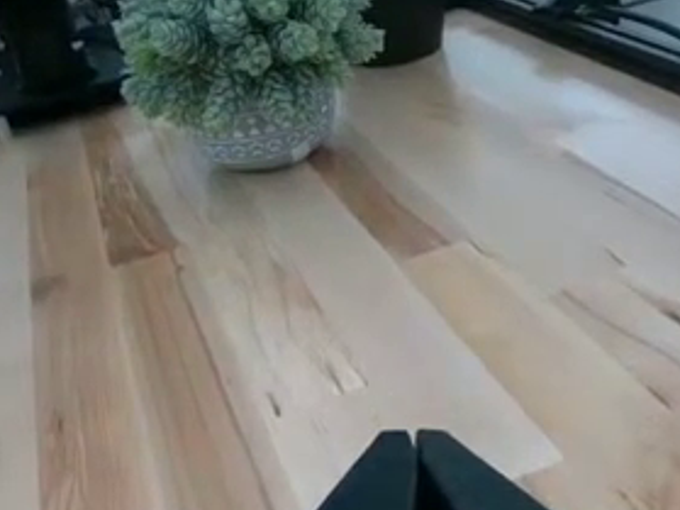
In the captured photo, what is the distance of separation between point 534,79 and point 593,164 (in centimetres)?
14.7

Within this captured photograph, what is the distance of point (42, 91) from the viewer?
25.98 inches

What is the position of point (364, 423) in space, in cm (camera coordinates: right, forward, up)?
(0.9, 29.1, -6.2)

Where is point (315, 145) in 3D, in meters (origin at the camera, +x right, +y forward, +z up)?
(-0.015, 0.502, 0.067)

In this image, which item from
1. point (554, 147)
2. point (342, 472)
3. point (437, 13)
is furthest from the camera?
point (437, 13)

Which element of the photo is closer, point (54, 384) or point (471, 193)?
point (54, 384)

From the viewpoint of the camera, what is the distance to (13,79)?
681 millimetres

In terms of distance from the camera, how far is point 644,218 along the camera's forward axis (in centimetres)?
38.7

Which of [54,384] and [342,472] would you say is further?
[54,384]

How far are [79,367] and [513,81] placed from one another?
1.205ft

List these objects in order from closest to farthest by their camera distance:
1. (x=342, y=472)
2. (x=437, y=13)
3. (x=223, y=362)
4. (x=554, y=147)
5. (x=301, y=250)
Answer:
(x=342, y=472) → (x=223, y=362) → (x=301, y=250) → (x=554, y=147) → (x=437, y=13)

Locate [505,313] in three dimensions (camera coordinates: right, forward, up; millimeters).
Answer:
(70, 339, -25)

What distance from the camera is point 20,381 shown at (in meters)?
0.348

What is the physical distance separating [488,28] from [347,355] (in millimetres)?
449

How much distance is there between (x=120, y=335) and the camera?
0.369 metres

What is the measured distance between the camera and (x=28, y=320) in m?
0.394

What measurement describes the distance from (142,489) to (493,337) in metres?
0.150

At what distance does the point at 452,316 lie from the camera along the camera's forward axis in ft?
1.124

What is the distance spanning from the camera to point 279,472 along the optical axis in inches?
10.87

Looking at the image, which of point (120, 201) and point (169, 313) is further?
point (120, 201)

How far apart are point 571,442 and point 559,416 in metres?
0.014

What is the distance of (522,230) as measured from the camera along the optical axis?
39.6cm

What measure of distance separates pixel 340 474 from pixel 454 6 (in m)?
0.594
